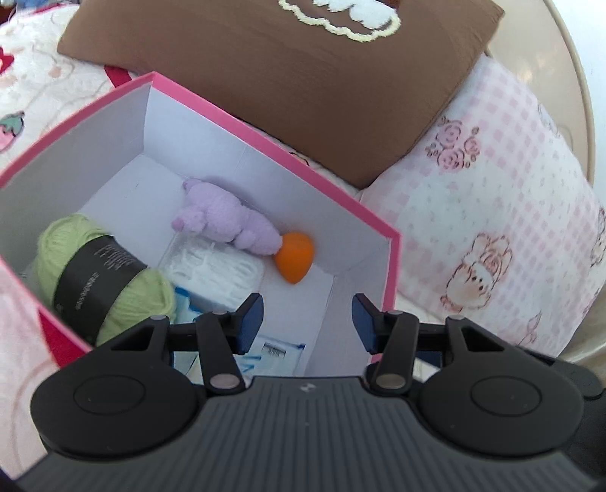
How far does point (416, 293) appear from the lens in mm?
366

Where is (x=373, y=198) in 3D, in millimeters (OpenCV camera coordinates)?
(90, -47, 371)

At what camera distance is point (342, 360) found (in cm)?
21.5

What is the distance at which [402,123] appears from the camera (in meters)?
0.343

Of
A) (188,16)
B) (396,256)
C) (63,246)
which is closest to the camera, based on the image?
(63,246)

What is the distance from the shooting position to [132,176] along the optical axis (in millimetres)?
263

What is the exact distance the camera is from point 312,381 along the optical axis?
0.061 meters

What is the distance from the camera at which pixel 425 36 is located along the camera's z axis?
0.877ft

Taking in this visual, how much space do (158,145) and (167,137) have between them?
2.1 centimetres

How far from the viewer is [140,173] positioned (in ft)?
0.887

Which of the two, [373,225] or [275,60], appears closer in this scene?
[373,225]

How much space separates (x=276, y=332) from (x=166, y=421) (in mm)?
223

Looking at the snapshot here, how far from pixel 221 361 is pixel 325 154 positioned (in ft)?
1.190

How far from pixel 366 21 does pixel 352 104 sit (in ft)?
0.377

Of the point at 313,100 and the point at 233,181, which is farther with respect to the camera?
the point at 313,100

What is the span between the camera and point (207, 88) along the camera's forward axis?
342 mm

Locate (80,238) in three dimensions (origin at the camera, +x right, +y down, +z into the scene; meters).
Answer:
(-0.151, 0.003, 0.145)

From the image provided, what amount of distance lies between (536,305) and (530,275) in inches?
3.06

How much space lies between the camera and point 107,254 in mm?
153

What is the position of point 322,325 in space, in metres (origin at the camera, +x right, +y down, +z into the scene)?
(0.017, 0.096, 0.285)

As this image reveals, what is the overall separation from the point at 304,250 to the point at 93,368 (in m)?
0.236

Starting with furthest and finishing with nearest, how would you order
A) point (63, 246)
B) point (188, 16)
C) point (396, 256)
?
point (188, 16), point (396, 256), point (63, 246)

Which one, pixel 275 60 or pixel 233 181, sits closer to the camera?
pixel 233 181
